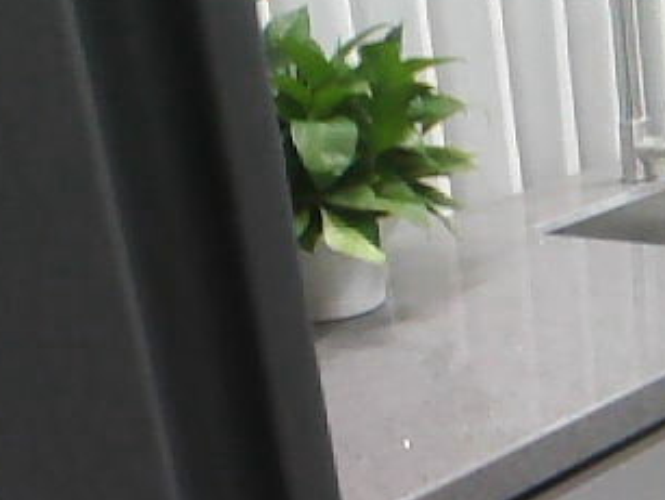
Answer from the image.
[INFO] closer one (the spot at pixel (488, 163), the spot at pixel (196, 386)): the spot at pixel (196, 386)
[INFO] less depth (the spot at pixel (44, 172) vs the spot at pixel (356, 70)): the spot at pixel (44, 172)
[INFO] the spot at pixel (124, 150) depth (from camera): 21.0 cm
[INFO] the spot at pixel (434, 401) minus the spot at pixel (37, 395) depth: 73.8 cm
